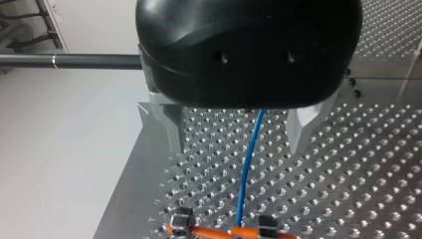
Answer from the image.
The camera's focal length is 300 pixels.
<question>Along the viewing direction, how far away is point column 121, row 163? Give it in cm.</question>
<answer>Approximately 133 cm</answer>
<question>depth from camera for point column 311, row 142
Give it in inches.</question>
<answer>Approximately 14 in</answer>
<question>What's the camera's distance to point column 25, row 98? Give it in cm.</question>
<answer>Approximately 174 cm</answer>
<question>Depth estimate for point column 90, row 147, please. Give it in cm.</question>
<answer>Approximately 142 cm</answer>
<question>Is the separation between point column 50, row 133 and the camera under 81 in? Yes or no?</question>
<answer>Yes</answer>
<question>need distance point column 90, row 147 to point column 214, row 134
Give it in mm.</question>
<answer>Approximately 1196 mm</answer>
